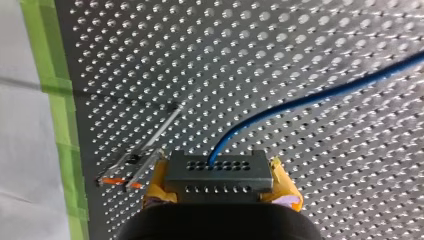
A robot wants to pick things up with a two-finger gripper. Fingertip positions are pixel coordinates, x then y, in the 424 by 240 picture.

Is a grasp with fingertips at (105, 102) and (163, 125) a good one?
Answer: No

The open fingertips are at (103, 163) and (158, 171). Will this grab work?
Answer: Yes

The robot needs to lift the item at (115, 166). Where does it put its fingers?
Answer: [[104, 150], [150, 184]]

